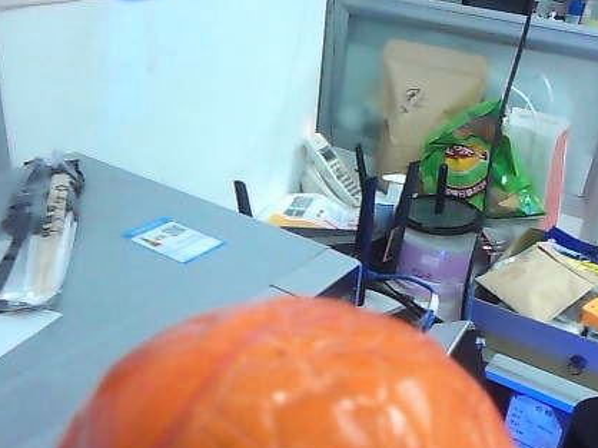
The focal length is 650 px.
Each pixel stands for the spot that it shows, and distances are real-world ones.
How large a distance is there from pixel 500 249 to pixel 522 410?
27.7cm

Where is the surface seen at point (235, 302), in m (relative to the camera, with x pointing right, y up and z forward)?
(-0.041, -0.051, 0.424)

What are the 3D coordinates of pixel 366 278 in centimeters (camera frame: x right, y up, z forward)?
(9.2, -7.4, 87.4)

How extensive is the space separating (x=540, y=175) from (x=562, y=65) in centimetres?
20.3

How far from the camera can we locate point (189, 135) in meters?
0.931

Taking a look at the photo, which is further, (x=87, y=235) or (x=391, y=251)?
(x=391, y=251)

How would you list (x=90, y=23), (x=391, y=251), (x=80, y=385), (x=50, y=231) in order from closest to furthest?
1. (x=80, y=385)
2. (x=50, y=231)
3. (x=90, y=23)
4. (x=391, y=251)

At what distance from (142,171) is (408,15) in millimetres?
621

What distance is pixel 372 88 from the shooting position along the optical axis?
1.316 metres

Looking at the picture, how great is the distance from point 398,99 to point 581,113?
1.028ft

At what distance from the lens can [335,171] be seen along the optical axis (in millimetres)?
1161

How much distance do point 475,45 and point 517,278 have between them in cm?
49.5

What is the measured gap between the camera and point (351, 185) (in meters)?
1.156

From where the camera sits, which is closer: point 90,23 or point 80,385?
point 80,385

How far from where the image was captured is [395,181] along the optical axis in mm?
1062

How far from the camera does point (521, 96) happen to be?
1086mm

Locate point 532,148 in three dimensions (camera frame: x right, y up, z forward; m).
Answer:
(0.368, 0.120, 1.002)

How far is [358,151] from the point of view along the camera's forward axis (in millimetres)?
1027

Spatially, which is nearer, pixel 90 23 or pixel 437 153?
pixel 90 23

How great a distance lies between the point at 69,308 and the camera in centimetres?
40.4

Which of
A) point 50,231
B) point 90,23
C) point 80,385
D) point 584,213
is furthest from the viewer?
point 584,213

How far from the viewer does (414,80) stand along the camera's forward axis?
114.1cm

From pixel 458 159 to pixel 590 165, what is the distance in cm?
24.7
